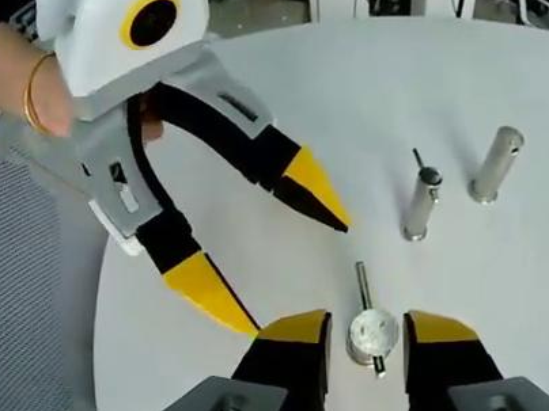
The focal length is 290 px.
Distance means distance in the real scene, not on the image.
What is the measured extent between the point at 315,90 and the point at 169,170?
0.583 feet

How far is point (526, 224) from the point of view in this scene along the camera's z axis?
6.12 inches

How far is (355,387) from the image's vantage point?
139 millimetres

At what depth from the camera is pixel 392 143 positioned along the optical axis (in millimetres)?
230

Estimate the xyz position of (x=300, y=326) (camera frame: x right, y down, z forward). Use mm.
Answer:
(8, 44, 98)

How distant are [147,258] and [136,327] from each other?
59mm

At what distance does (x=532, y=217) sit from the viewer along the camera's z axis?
0.16 meters

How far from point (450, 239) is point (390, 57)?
0.26 meters

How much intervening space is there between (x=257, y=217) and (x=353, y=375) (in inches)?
5.15

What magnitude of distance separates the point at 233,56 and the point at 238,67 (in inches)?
1.81

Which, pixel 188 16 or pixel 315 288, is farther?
pixel 315 288

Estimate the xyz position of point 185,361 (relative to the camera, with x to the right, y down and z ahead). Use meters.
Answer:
(-0.068, 0.106, 0.172)

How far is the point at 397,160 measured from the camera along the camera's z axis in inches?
8.60

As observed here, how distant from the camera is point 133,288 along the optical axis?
213 millimetres

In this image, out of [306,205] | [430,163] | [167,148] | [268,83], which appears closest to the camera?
[306,205]

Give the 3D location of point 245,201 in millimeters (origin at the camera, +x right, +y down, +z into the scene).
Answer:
(-24, -3, 232)

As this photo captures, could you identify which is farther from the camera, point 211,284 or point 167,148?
point 167,148

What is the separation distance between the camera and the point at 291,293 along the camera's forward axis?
0.596ft

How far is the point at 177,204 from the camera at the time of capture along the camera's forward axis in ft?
0.82

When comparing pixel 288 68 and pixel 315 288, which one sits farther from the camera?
pixel 288 68

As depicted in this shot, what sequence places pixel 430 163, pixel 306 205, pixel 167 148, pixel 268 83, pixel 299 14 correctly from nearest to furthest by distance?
pixel 306 205, pixel 430 163, pixel 167 148, pixel 268 83, pixel 299 14

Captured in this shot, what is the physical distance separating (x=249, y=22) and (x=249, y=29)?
0.726 feet

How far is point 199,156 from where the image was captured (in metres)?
0.28
